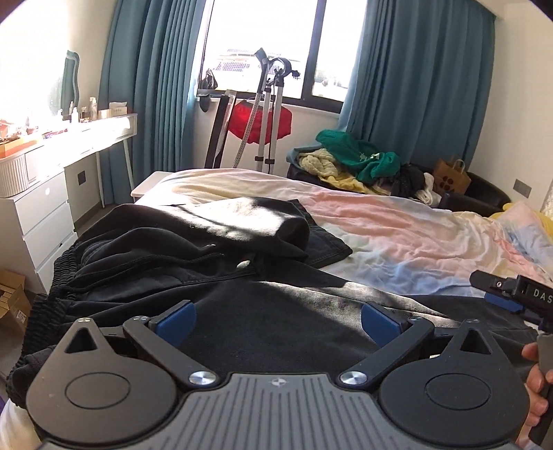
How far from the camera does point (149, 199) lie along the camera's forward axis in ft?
1.926

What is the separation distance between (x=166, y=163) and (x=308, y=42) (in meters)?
1.417

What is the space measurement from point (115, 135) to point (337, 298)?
159.9 centimetres

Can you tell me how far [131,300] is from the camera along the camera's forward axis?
0.281m

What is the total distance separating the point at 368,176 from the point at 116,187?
6.165ft

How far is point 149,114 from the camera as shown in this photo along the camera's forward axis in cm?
152.9

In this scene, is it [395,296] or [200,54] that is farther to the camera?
[200,54]

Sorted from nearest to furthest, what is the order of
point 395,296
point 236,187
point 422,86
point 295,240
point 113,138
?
1. point 395,296
2. point 295,240
3. point 236,187
4. point 113,138
5. point 422,86

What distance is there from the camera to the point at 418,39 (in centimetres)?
127.4

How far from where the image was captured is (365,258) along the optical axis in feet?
1.754

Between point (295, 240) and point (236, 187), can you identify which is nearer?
point (295, 240)

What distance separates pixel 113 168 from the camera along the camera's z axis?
1674mm

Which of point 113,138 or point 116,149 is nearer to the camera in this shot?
point 113,138

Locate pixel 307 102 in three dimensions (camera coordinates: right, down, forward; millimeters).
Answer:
(206, -1028, 1732)

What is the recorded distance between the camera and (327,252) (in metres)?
0.511

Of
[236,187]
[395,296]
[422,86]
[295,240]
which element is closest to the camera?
[395,296]

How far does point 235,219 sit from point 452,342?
0.395m

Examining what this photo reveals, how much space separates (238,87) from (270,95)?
0.711 m

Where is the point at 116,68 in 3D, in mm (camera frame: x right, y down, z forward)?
(-1204, -1274, 1295)

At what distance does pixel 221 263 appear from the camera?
1.218 feet

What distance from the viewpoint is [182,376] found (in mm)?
61

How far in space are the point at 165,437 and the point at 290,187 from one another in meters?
0.724

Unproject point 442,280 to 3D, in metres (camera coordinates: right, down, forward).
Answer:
(0.387, 0.093, 0.519)
